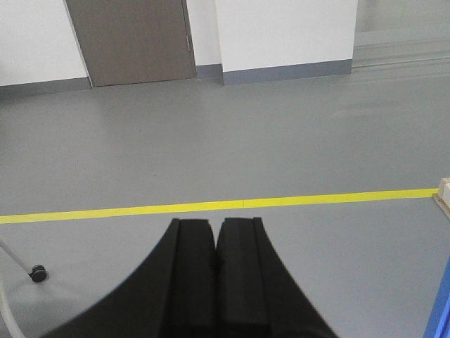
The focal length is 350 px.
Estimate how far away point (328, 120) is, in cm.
202.1
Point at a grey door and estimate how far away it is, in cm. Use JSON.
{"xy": [130, 39], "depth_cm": 282.4}
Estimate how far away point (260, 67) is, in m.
2.631
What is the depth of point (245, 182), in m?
1.612
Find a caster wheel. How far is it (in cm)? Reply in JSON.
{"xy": [37, 272], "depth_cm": 124.6}
